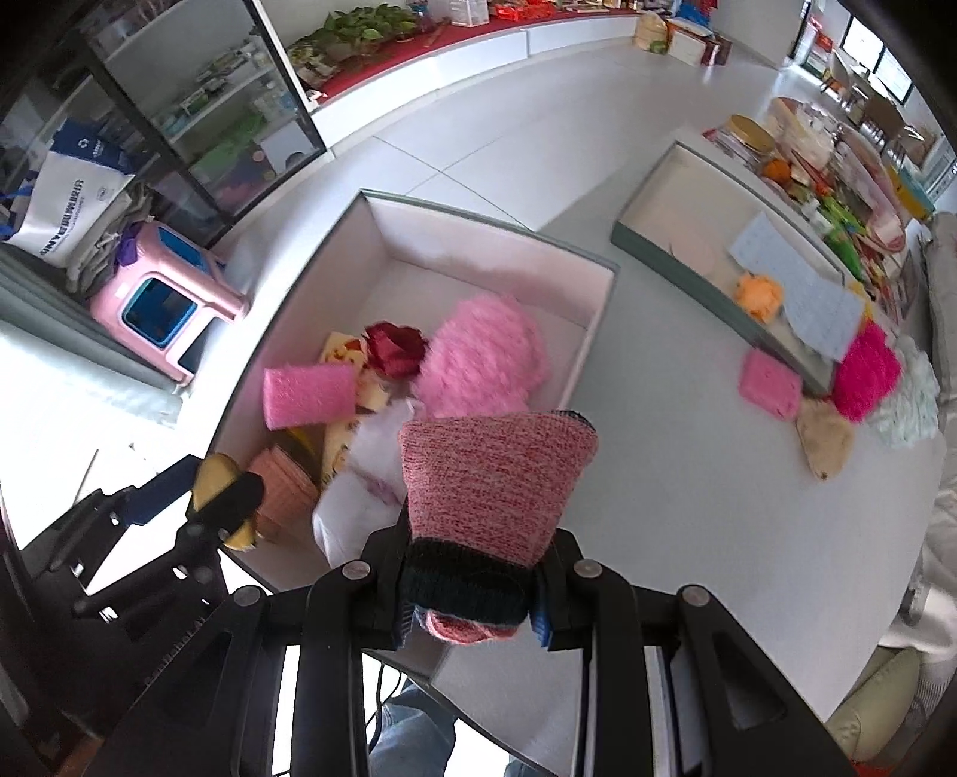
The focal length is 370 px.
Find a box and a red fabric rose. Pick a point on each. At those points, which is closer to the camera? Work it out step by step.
Box: pixel (400, 260), depth ≈ 31.0 cm
Red fabric rose: pixel (396, 349), depth ≈ 22.9 cm
Compare the depths: 22.9 < 31.0
Closer: red fabric rose
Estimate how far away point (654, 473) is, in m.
0.261
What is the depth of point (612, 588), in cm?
6.9
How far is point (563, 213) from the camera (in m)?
0.311
